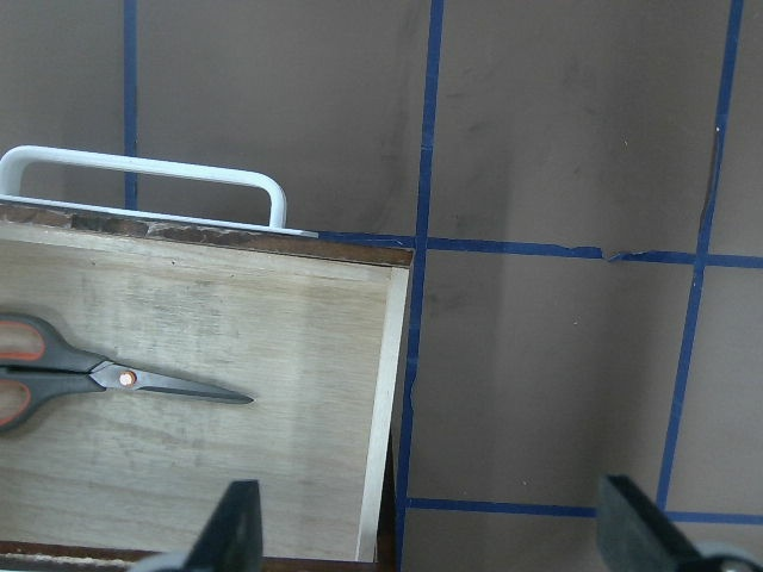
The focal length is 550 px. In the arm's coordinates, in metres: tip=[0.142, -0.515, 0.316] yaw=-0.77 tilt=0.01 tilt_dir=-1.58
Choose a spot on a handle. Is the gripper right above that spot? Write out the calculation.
Handle: pixel (14, 161)
Going straight down, the gripper lands at: (399, 315)
Offset right in the picture ≈ -0.220 m
Offset up in the picture ≈ 0.117 m
Picture right, in the arm's axes = (cos(yaw), sin(yaw)) = (cos(-0.77), sin(-0.77)) = (0.718, -0.696)
Picture up, in the arm's axes = (-sin(yaw), cos(yaw)) = (0.696, 0.718)
Move = offset right × picture right + offset up × picture up = -0.220 × (0.718, -0.696) + 0.117 × (0.696, 0.718) = (-0.077, 0.237) m
New position = tip + move = (0.142, -0.515) + (-0.077, 0.237) = (0.065, -0.278) m
Length of the move = √((-0.077)² + 0.237²) = 0.249 m
Lined up (within 0.02 m)? 0.249 ≥ 0.02, so no
